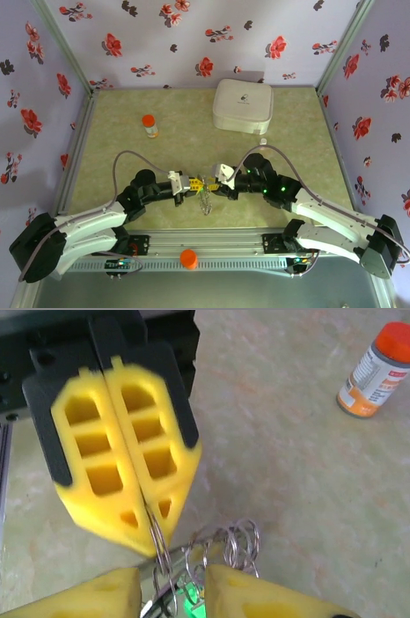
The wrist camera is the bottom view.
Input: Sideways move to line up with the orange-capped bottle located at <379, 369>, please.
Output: Looks like 241 mm right.
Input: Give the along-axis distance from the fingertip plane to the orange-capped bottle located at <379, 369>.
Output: 319 mm from the fingertips.
